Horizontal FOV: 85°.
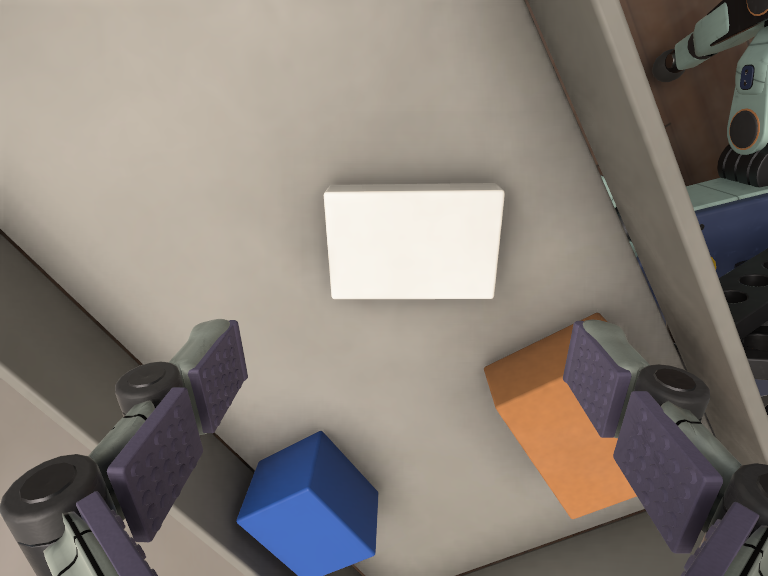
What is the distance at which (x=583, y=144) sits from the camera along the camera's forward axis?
21.3cm

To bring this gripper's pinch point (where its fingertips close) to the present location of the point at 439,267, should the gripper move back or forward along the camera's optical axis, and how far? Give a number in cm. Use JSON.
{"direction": "forward", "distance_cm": 8.4}

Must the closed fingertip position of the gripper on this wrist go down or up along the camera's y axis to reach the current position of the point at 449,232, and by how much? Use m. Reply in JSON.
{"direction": "up", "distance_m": 0.048}

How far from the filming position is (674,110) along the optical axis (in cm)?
71.6

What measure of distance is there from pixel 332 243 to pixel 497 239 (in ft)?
0.280

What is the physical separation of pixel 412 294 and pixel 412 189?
2.23 inches

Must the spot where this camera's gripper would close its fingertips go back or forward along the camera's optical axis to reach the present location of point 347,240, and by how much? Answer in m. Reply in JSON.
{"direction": "forward", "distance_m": 0.079}

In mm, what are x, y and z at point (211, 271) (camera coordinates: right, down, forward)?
(-103, -10, 250)

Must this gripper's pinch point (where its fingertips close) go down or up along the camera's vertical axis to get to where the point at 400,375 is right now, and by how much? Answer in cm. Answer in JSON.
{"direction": "down", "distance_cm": 3.8}

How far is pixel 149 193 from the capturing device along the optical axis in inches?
9.09

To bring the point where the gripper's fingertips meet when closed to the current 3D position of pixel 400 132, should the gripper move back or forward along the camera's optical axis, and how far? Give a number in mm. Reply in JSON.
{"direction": "forward", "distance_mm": 75}

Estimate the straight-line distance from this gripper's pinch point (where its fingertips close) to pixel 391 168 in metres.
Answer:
0.117

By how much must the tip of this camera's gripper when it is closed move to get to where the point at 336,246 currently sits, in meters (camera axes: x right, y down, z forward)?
(-0.031, -0.042, 0.081)

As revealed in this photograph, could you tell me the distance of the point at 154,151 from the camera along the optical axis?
0.221 meters

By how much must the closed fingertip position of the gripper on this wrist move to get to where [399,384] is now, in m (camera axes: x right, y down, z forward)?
(0.004, 0.045, 0.142)

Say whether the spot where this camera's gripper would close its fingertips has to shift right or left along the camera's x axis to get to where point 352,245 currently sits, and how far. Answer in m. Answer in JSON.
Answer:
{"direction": "left", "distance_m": 0.023}

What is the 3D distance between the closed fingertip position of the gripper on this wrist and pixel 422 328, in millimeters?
125

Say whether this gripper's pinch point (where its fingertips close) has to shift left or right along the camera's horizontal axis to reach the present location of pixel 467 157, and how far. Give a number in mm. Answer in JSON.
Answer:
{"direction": "right", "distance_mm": 37}

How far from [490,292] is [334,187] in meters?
0.100

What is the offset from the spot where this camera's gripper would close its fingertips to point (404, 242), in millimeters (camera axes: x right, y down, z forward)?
(4, -43, 79)
